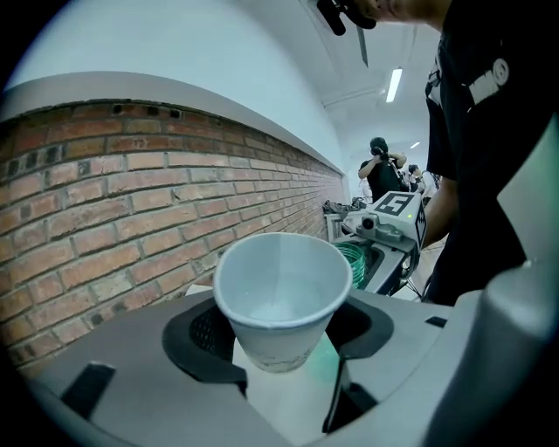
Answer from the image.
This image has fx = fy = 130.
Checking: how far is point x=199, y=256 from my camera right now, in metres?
0.39
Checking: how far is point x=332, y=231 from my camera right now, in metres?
1.64
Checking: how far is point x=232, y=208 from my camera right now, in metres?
0.52
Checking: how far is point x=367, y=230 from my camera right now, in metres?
0.18
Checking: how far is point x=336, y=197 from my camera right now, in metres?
2.59
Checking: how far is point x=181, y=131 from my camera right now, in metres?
0.34
